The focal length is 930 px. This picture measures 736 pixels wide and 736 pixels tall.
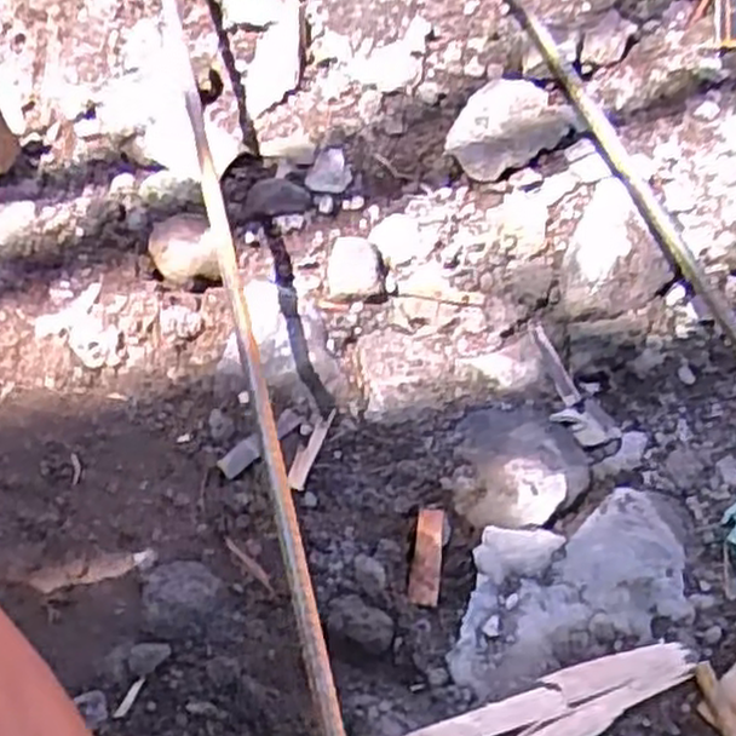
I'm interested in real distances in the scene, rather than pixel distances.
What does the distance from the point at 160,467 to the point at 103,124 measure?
31.1cm

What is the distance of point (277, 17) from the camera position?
2.451 ft

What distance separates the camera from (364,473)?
0.553 meters

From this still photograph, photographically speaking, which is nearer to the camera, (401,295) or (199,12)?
(401,295)

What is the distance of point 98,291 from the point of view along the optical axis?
62.8 centimetres

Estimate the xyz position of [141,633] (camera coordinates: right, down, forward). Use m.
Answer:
(-0.123, 0.144, 0.501)

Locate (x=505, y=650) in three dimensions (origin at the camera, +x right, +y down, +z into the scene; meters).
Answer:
(0.074, 0.152, 0.495)

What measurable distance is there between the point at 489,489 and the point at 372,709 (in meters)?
0.136

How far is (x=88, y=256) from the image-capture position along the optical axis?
0.652m

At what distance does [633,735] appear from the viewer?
469 mm

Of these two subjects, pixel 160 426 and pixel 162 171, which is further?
pixel 162 171

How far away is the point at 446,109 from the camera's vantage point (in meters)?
0.692

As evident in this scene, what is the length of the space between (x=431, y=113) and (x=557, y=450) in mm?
287

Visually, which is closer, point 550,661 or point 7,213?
point 550,661

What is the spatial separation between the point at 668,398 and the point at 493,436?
0.115 metres

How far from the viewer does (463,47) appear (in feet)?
2.342

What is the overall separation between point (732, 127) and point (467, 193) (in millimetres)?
187

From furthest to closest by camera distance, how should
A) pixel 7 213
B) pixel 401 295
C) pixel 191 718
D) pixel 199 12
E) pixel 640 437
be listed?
pixel 199 12
pixel 7 213
pixel 401 295
pixel 640 437
pixel 191 718

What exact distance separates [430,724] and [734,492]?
22.1 cm

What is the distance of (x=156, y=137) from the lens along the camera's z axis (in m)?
0.706

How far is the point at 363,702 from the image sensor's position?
19.25 inches

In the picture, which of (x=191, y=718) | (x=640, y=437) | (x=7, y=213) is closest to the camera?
(x=191, y=718)

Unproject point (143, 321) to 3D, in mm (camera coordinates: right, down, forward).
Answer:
(-147, -30, 612)
